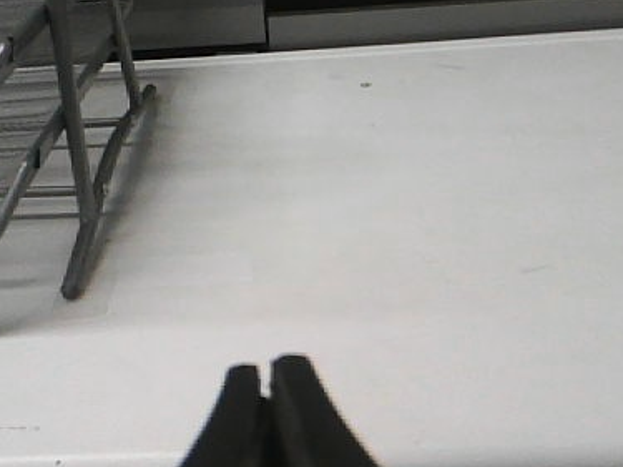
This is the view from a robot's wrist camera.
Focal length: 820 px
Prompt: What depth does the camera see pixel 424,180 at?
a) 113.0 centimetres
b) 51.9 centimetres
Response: b

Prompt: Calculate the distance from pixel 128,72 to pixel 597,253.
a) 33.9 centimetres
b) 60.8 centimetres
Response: a

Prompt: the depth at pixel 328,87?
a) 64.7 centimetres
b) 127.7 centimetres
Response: a

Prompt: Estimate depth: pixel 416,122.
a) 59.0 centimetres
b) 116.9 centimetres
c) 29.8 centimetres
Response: a

